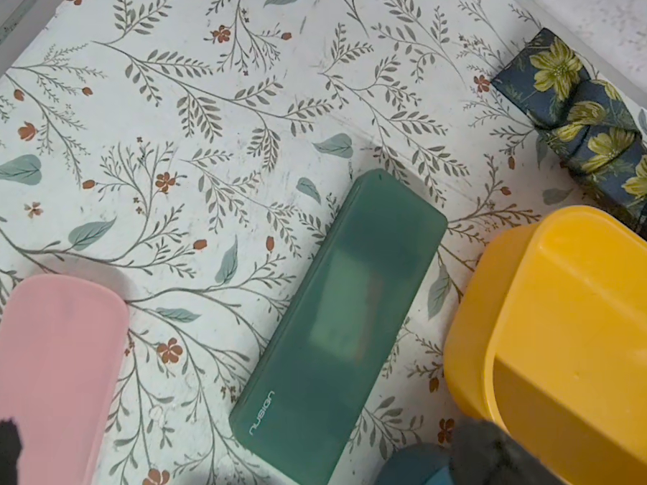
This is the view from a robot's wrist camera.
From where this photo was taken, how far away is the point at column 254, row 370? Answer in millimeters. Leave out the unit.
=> 333
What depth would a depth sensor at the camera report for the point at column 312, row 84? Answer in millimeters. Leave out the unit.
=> 358
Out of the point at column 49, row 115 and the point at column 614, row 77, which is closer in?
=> point at column 49, row 115
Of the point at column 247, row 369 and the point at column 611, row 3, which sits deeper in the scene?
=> point at column 611, row 3
